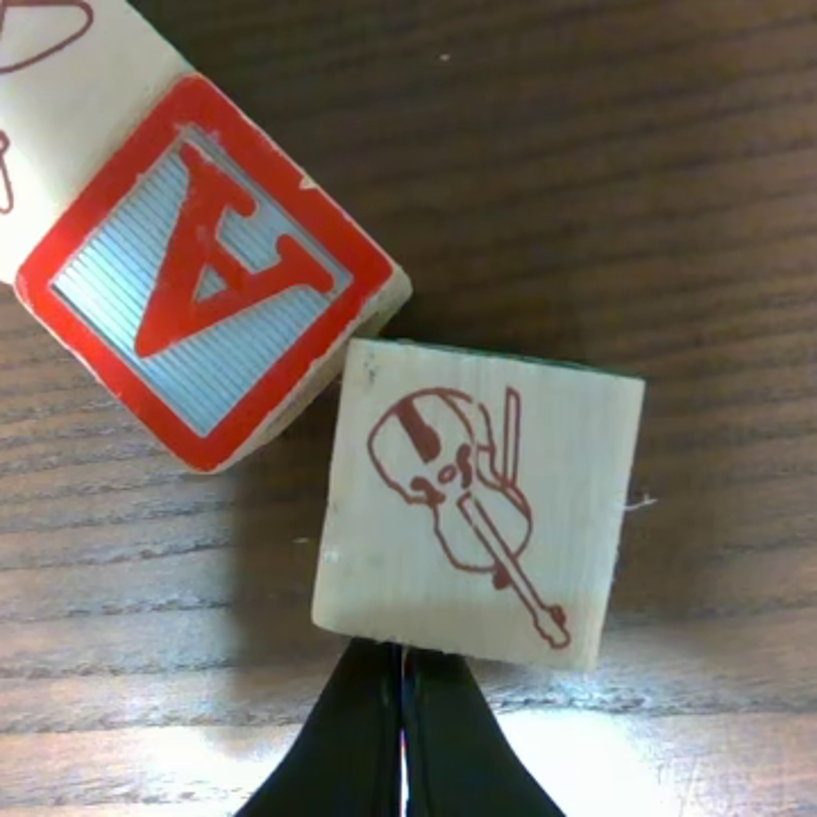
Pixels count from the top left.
estimated depth of the violin block seen at (482, 439) (cm): 7.3
the violin block seen at (482, 439) span across (cm): 2.9
